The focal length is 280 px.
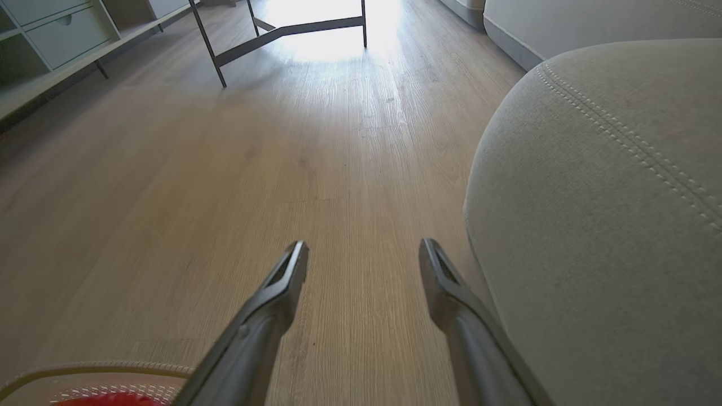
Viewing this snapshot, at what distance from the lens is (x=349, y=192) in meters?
0.638

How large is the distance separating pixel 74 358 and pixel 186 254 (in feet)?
0.752

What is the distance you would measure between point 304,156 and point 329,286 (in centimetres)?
39.6

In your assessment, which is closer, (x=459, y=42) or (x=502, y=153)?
(x=502, y=153)

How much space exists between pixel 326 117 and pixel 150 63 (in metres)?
1.288

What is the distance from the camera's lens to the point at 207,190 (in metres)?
0.691

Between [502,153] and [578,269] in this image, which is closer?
[578,269]

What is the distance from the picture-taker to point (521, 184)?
0.843ft

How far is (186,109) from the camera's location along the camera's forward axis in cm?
103.1

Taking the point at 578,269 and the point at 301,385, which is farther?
the point at 301,385

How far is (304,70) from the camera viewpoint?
118.3 cm

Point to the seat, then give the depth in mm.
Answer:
[609, 198], 174 mm

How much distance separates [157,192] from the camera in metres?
0.704

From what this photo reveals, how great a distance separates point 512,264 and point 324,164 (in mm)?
529

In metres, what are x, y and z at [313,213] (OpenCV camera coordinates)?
(-0.100, 0.027, 0.600)

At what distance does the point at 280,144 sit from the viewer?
31.66 inches

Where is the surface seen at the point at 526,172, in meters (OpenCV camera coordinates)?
(0.150, -0.026, 0.251)

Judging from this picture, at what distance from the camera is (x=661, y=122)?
16.4 cm
